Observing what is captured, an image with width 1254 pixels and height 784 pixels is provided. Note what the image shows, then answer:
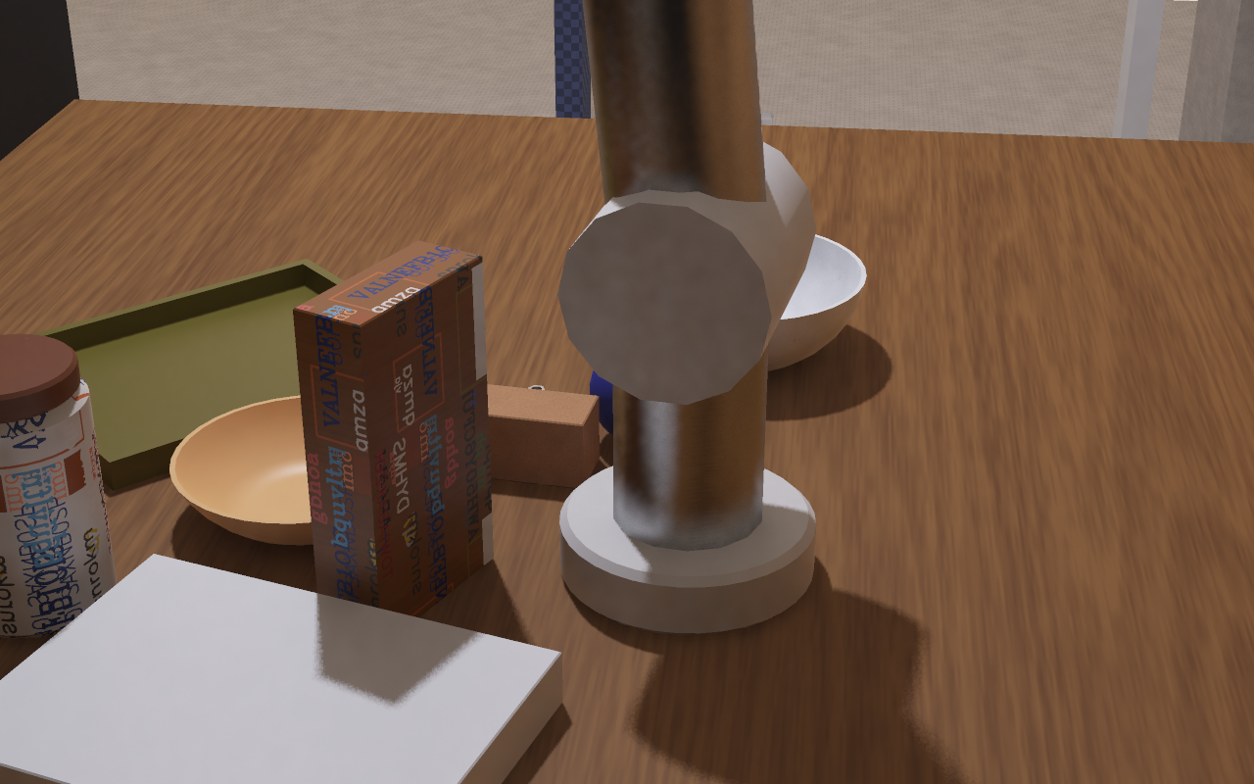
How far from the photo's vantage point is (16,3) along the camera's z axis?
158.5 centimetres

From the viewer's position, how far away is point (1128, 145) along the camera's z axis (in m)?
1.605

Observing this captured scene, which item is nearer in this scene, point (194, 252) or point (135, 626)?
point (135, 626)

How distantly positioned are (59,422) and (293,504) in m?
0.182

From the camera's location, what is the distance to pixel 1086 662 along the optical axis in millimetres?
926

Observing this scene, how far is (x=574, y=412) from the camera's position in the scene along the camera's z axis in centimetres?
107.4

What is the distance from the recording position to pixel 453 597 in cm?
97.9

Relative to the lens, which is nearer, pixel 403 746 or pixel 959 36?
pixel 403 746

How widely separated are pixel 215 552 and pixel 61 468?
129 millimetres

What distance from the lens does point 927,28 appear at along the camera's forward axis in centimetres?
509.4

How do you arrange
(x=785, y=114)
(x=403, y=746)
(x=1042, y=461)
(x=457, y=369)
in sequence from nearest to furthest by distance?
(x=403, y=746) → (x=457, y=369) → (x=1042, y=461) → (x=785, y=114)

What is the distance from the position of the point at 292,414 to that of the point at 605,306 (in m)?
0.290

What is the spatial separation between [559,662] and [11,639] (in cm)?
28.3

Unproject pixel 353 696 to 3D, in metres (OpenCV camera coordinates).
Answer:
(-0.124, 0.137, 0.852)

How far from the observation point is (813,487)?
108.1cm

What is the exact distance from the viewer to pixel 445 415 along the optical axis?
0.937 meters

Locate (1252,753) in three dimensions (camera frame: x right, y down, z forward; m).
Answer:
(0.286, 0.165, 0.863)
